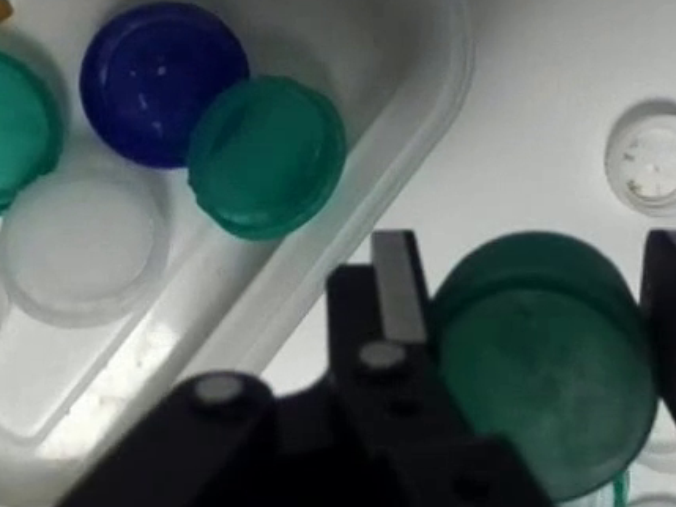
Q1. Pulled directly away from the camera, would the dark green round plastic cap at (x=546, y=388) lead the way ahead of the tilted green cap at (x=271, y=156)?
A1. No

Q2. A helper must lay a rope straight from the camera to one object. Which requires the shortest rope, the dark green round plastic cap at (x=546, y=388) or the tilted green cap at (x=271, y=156)?
A2. The dark green round plastic cap

Q3. Sorting the dark green round plastic cap at (x=546, y=388) and the tilted green cap at (x=271, y=156) by pixel x in descending order, which comes first, the tilted green cap at (x=271, y=156) or the dark green round plastic cap at (x=546, y=388)?
A3. The dark green round plastic cap

Q4. From the camera's viewpoint, should the tilted green cap at (x=271, y=156) be moved left or right to close the sideways gap to the dark green round plastic cap at (x=546, y=388)?
A4. Right

Q5. If fog creeps into the image from the bottom edge, which of the dark green round plastic cap at (x=546, y=388) or the tilted green cap at (x=271, y=156) is swallowed first?
A5. The dark green round plastic cap

